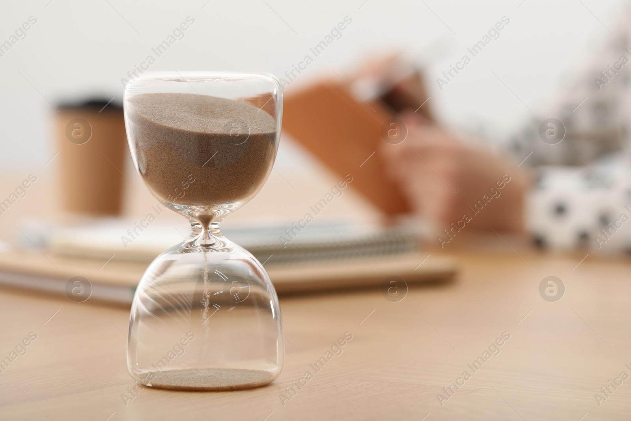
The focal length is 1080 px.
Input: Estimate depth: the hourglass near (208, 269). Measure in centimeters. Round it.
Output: 43
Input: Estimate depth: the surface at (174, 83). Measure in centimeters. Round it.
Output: 41
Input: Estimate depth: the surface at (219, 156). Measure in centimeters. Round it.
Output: 41
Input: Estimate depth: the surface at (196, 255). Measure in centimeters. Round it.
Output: 43
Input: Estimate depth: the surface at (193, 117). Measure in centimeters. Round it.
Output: 41
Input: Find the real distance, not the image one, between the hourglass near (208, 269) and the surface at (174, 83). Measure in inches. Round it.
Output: 3
